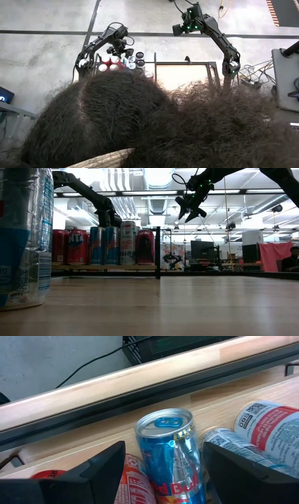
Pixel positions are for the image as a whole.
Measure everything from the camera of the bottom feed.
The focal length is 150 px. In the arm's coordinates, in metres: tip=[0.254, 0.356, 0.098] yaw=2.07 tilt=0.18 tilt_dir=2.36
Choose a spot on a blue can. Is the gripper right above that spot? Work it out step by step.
Blue can: pixel (170, 457)
Going straight down, the gripper lands at: (162, 444)
Error right in the picture ≈ 0.007 m
Error up in the picture ≈ -0.013 m
Picture right, in the arm's axes = (cos(yaw), sin(yaw)) = (cos(2.07), sin(2.07)) = (-0.479, 0.878)
Picture up, in the arm's axes = (-sin(yaw), cos(yaw)) = (-0.878, -0.479)
Move = error right × picture right + error up × picture up = 0.007 × (-0.479, 0.878) + (-0.013) × (-0.878, -0.479) = (0.008, 0.012) m
Target = tip + move = (0.254, 0.356) + (0.008, 0.012) = (0.262, 0.368) m
Length of the move = √(0.008² + 0.012²) = 0.014 m
Lined up (within 0.02 m)? 0.014 < 0.02, so yes
